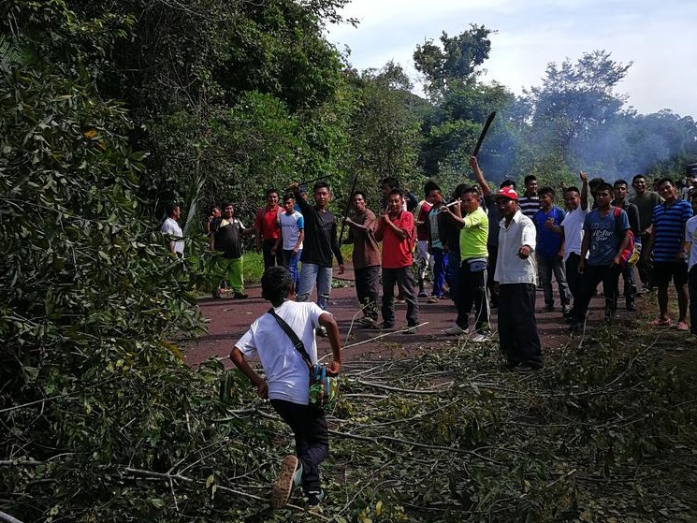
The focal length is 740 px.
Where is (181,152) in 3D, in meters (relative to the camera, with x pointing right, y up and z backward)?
(-3.68, 2.40, -16.42)

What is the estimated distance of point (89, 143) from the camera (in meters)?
4.92

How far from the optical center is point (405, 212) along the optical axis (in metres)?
9.67

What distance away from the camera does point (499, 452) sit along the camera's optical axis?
4817 mm

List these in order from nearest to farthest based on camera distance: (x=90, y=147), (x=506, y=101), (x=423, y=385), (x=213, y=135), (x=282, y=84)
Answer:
(x=90, y=147), (x=423, y=385), (x=213, y=135), (x=282, y=84), (x=506, y=101)

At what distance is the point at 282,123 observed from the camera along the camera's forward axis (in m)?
18.3

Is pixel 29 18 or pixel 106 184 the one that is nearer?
pixel 106 184

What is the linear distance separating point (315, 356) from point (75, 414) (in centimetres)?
144

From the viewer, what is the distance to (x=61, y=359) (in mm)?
4651

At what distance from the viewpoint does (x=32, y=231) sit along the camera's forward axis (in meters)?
4.32

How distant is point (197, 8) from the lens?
15.6 meters

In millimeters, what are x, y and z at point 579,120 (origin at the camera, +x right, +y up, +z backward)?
(15638, 9560, -50191)

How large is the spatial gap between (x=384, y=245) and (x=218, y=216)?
4.83m

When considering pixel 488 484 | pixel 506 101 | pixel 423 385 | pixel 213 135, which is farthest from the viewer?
pixel 506 101

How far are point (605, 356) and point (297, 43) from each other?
1709 centimetres

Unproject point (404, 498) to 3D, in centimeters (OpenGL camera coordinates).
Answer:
(35, -146, -458)

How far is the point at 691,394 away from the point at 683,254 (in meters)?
3.04

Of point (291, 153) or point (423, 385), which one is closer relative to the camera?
point (423, 385)

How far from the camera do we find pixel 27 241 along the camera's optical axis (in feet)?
14.3

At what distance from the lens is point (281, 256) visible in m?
12.5

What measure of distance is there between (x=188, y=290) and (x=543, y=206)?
697 centimetres

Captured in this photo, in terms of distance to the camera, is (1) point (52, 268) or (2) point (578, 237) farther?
(2) point (578, 237)

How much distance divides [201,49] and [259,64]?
3.63 metres
